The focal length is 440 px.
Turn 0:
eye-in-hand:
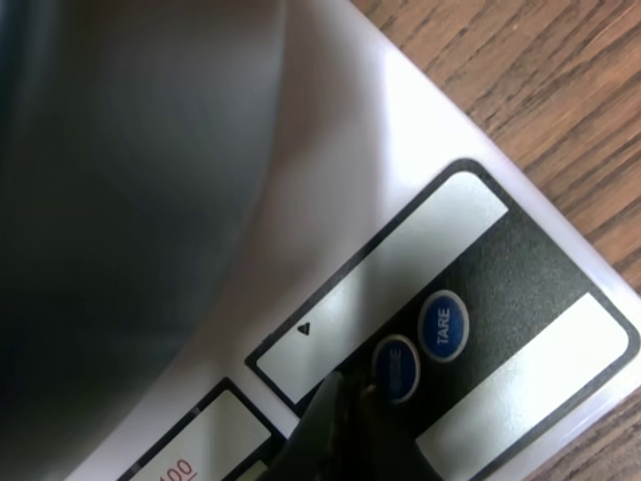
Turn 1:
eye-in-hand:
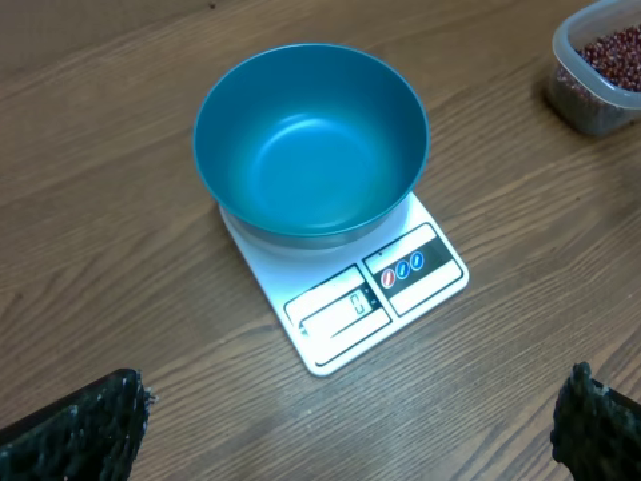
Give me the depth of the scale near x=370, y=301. 34.3 cm
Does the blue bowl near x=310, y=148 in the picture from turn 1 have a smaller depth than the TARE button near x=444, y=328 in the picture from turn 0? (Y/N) N
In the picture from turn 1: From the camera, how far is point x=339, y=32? 49.8 cm
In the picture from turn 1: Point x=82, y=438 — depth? 7.9 cm
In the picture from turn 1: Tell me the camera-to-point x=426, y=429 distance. 31.8 cm
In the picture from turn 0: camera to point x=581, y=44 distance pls 10.1 cm
